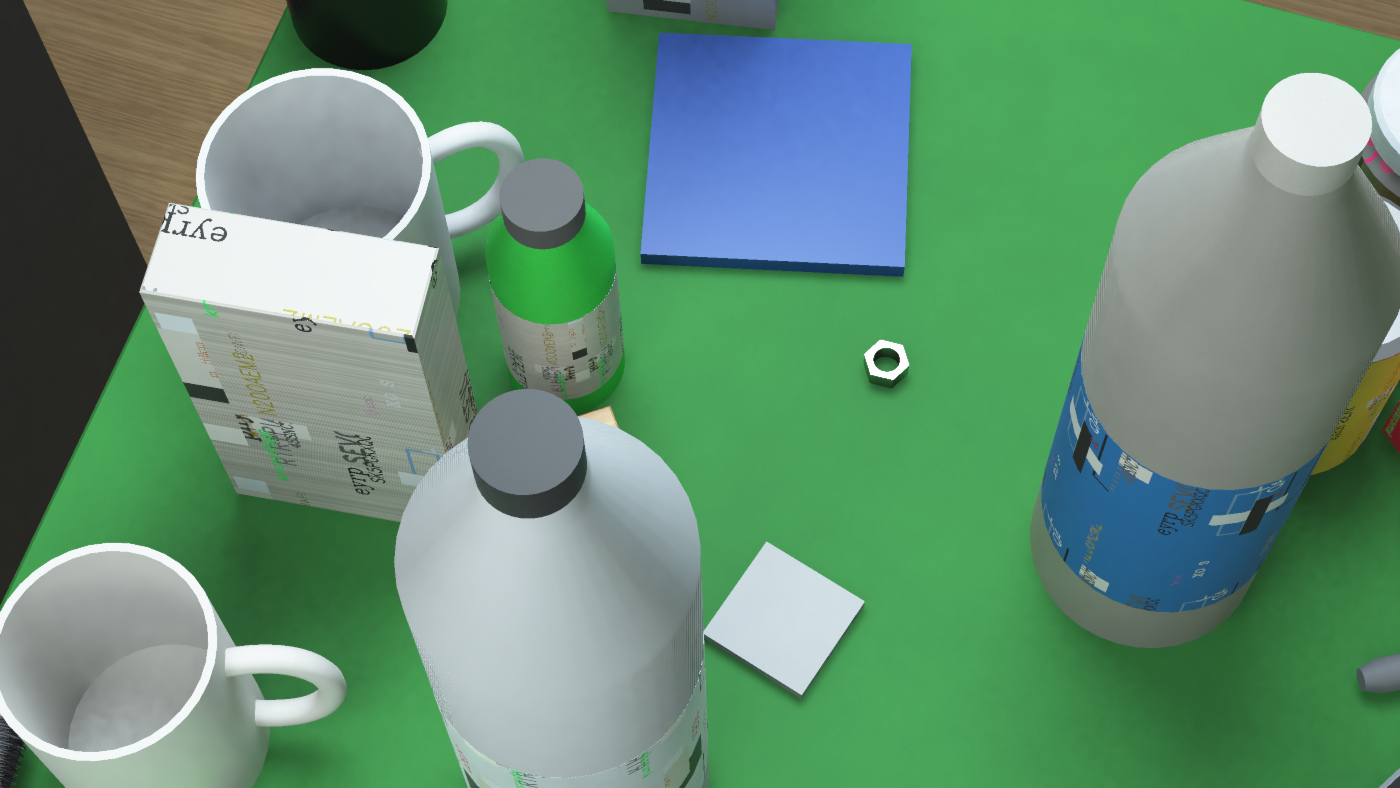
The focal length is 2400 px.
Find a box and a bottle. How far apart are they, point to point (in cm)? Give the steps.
Box: at (312, 356), depth ≈ 81.5 cm
Bottle: at (558, 603), depth ≈ 64.9 cm
Gap across the image ≈ 11.6 cm
Depth gap = 81.5 - 64.9 = 16.6 cm
Total distance = √(gap across the image² + depth gap²) = √(11.6² + 16.6²) = 20.3 cm
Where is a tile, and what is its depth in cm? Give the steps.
Location: (778, 155)
Edge pixels: (649, 147), (907, 160)
Span in pixels = √((907 - 649)² + (160 - 147)²) = 258 px
True span ≈ 10.8 cm
Distance = focal length · true span / span in pixels = 2400 · 10.8 / 258 = 100.5 cm
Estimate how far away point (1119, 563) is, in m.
0.85
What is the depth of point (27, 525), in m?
1.66
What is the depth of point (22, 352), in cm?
157.1
